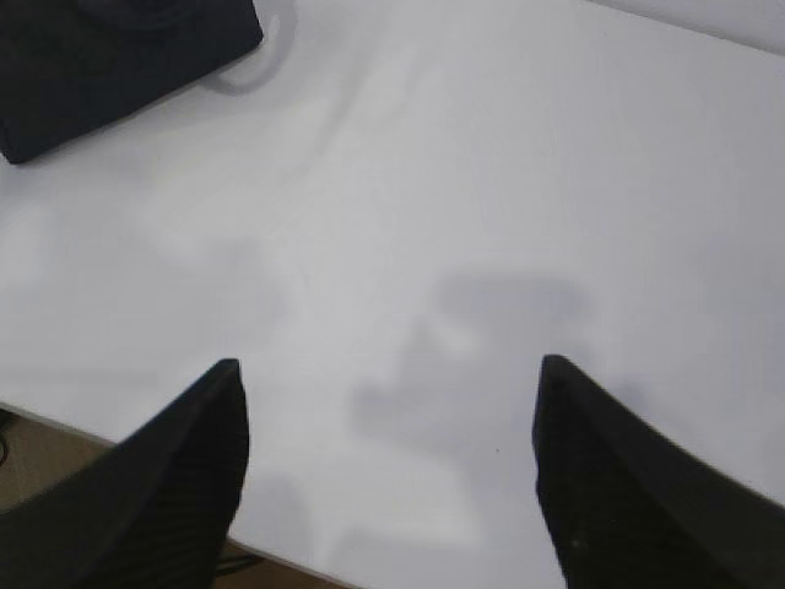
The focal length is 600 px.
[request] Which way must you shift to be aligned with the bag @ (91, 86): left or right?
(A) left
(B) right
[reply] (A)
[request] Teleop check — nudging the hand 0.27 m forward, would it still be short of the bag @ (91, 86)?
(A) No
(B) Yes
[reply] (B)
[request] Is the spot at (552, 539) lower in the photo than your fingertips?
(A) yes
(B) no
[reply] (A)
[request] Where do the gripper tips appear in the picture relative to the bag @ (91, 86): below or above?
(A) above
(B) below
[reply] (B)
